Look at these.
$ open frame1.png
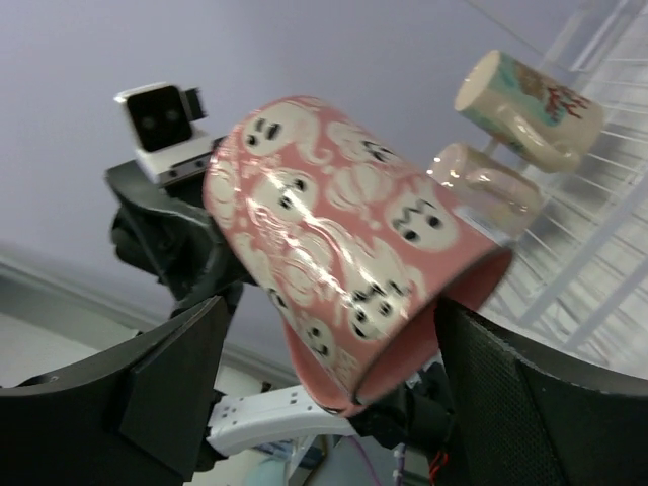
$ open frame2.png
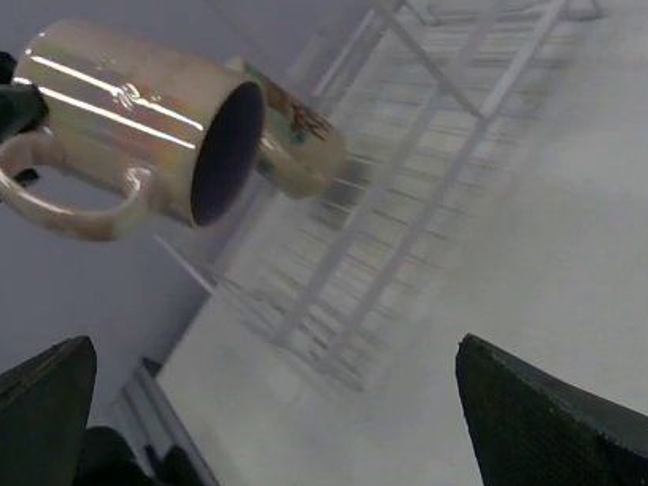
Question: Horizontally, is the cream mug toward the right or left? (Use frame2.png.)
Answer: left

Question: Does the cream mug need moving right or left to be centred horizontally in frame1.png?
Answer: left

